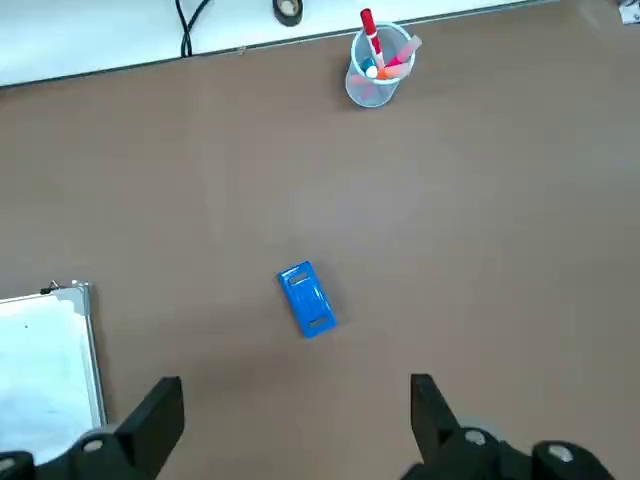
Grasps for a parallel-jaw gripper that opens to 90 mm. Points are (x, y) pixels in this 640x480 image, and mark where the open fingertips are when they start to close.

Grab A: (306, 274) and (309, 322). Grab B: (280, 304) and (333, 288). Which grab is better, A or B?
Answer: B

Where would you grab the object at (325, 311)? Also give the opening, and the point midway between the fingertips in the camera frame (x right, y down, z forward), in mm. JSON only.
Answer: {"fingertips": [[286, 307], [329, 288]], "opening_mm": 73, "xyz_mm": [-20, 87, 602]}

